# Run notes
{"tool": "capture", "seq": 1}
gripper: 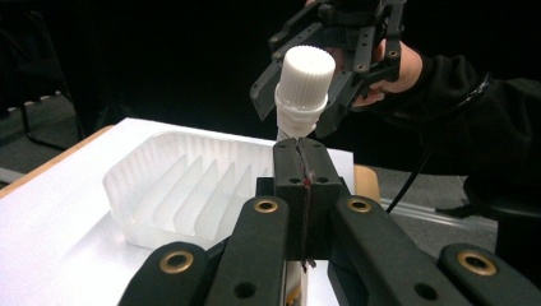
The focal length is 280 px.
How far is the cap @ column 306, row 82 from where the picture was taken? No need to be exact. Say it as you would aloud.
Eighty-one millimetres
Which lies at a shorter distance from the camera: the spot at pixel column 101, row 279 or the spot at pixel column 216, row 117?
The spot at pixel column 101, row 279
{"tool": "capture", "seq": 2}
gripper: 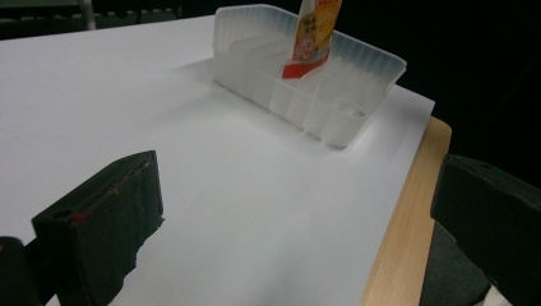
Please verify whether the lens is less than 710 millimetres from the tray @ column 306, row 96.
Yes
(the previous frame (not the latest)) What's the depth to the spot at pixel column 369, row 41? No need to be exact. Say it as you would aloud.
One hundred ninety-one millimetres
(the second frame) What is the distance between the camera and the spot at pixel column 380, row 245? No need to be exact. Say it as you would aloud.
Two hundred sixty-three millimetres
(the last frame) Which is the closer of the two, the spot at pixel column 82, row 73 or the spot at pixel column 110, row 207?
The spot at pixel column 110, row 207
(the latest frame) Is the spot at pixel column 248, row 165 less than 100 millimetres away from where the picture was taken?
No
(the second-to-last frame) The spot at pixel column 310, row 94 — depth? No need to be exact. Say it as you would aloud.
Eighty-five millimetres
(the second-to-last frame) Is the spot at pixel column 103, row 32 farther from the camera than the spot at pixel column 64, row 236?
Yes
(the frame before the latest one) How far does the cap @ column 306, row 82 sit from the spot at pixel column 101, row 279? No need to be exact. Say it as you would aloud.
Three hundred thirty-three millimetres
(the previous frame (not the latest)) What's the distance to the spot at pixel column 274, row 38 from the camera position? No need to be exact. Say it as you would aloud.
Two hundred twenty-seven millimetres
